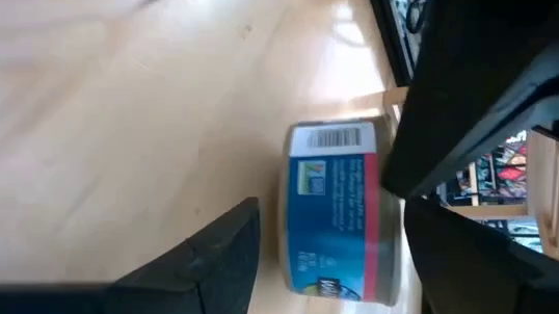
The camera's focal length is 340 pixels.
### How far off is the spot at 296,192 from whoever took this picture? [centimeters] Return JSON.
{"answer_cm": 11.2}

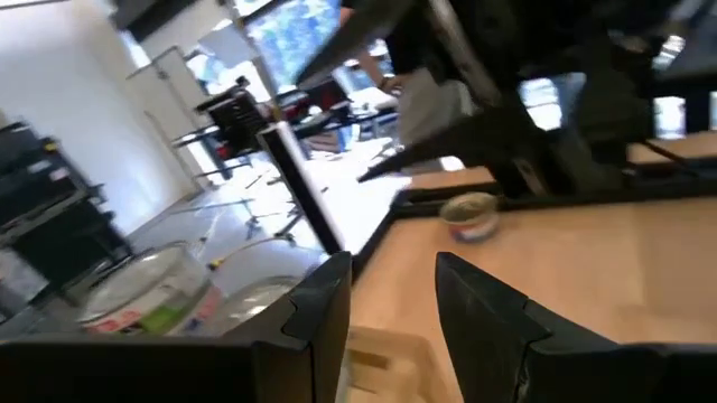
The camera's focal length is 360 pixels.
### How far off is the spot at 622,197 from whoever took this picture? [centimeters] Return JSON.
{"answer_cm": 51.5}

